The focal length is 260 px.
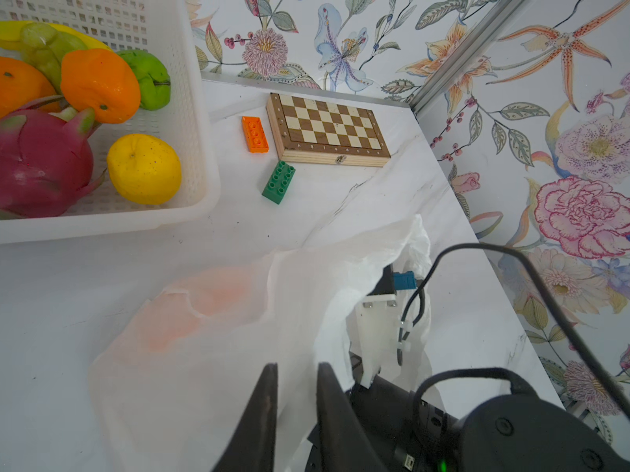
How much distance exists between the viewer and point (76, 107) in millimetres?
268

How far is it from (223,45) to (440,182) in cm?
54.2

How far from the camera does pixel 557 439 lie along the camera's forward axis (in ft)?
0.380

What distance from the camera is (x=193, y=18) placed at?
410 millimetres

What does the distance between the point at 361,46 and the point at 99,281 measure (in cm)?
62.7

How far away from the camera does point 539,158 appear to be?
0.581 m

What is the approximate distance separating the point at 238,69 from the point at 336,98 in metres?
0.231

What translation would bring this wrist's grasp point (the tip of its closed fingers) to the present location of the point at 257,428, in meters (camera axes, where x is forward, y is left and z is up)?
(-0.030, 0.007, 0.004)

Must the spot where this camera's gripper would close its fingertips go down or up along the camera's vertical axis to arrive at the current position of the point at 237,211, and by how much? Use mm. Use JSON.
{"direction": "up", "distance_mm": 82}

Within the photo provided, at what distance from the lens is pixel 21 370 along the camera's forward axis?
227 millimetres

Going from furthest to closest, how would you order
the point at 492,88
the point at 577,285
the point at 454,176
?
the point at 454,176 → the point at 492,88 → the point at 577,285

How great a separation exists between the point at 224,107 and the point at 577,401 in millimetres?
876

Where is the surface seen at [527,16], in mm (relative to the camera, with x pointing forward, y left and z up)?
(565, -434, 423)

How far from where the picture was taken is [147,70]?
31.8 centimetres

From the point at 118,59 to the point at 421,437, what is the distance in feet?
1.393

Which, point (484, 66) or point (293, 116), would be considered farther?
point (484, 66)

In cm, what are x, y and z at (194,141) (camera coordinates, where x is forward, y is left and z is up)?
(29.5, 14.1, 10.3)

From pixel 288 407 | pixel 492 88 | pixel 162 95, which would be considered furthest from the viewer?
pixel 492 88

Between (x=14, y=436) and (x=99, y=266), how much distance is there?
0.146 m

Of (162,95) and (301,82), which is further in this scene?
(301,82)

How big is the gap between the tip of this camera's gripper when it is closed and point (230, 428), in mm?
160

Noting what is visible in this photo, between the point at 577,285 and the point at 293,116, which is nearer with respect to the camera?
the point at 293,116

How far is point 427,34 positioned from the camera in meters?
0.602

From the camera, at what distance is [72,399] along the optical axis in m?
0.236

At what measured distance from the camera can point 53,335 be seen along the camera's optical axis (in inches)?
9.63

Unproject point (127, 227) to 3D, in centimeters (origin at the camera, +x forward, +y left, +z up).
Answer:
(21.8, 16.3, 0.6)

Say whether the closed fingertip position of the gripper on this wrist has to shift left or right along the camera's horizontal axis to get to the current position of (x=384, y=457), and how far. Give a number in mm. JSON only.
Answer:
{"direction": "right", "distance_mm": 51}
